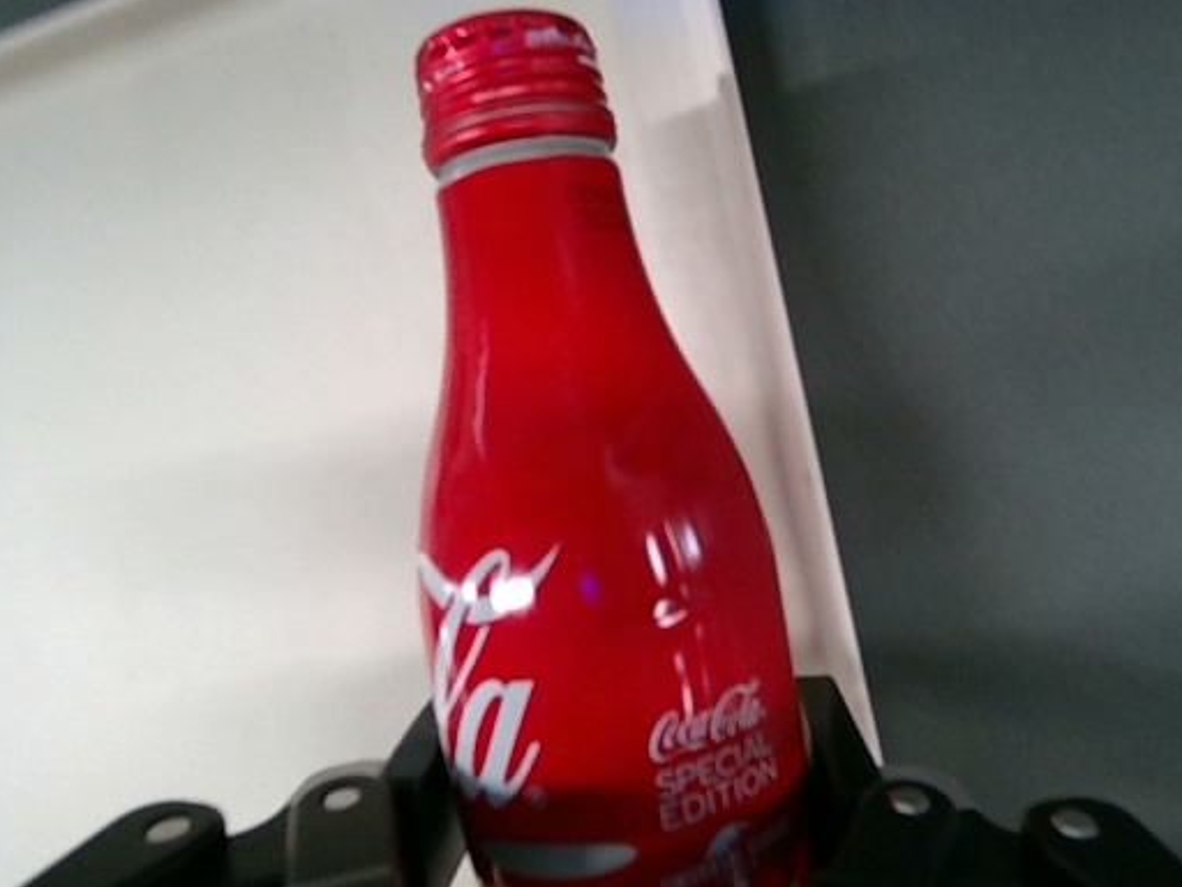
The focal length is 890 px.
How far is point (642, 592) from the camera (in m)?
0.106
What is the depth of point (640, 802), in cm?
10.6
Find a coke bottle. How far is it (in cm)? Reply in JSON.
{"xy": [596, 543], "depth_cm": 10.6}
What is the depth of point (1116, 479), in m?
0.172
